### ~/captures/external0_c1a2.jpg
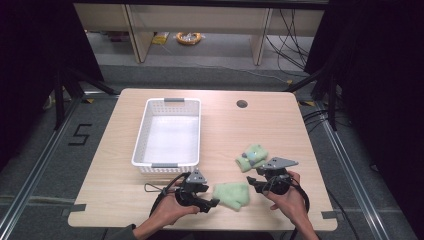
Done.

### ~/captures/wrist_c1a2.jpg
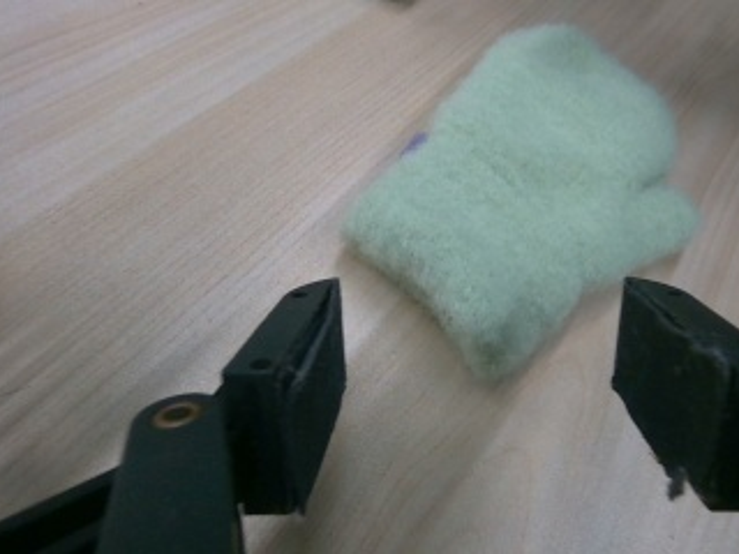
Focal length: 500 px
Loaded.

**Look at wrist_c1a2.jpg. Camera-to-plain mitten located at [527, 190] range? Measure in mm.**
131 mm

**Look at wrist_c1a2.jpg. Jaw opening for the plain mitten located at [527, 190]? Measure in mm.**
67 mm

